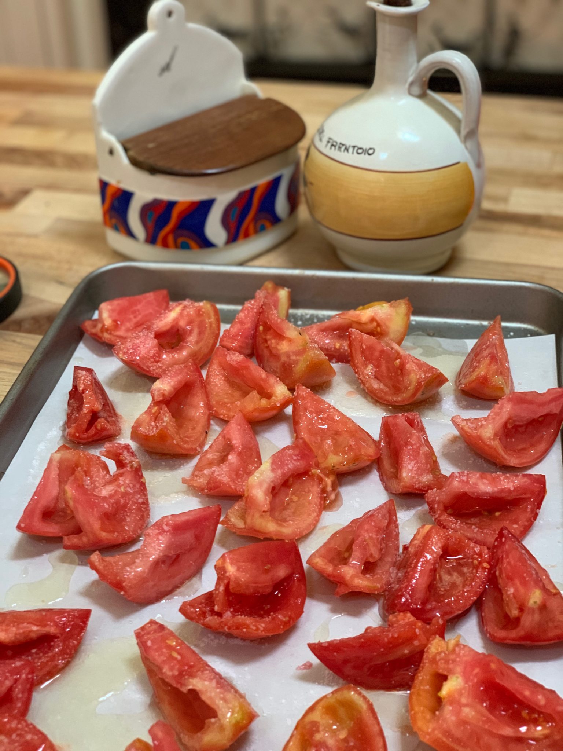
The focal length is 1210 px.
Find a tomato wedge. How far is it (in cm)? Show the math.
Position in the image: (381, 653)
Edge pixels: (323, 664), (442, 637)
Span in the image = √((442 − 323)² + (664 − 637)²) = 122 px
Real span ≈ 5.6 cm
Depth = focal length × real span ÷ span in the image = 1210 × 5.6 ÷ 122 = 55.5 cm
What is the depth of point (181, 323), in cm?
75.6
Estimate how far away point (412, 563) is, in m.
0.60
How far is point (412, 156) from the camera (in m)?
0.75
